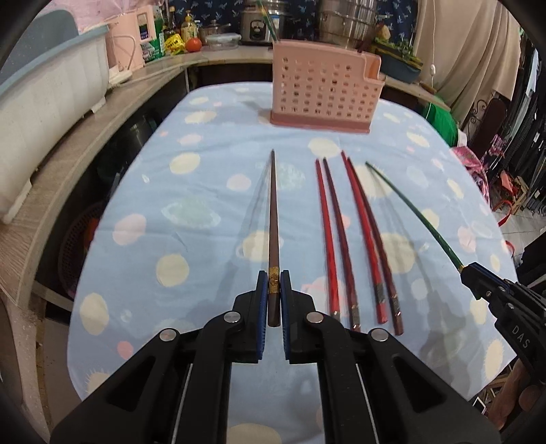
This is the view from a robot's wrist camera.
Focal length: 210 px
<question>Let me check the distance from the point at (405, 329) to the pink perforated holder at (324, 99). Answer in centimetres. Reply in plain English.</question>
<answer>About 33.3 cm, straight-line.</answer>
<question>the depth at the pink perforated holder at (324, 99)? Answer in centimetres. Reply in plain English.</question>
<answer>29.0 cm or so.</answer>
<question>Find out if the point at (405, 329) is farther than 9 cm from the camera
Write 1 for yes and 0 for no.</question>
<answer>1</answer>
